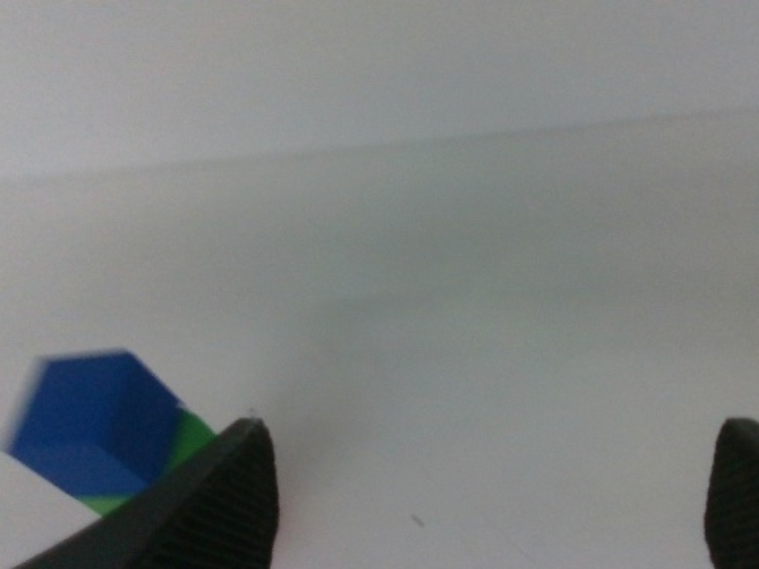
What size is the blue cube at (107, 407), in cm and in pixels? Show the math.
Physical size ≈ 7.3 cm
Edges: (72, 493), (129, 354)
Size in pixels = √((129 − 72)² + (493 − 354)²) = 150 px
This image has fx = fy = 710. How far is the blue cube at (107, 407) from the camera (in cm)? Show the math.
Depth = focal length × physical size / size in pixels = 710 × 7.3 / 150 = 34.6 cm
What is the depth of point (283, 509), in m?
0.449
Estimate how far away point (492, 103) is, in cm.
61.0
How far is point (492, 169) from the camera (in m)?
0.641
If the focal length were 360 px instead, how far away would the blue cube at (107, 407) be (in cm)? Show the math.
Depth = focal length × physical size / size in pixels = 360 × 7.3 / 150 = 17.5 cm
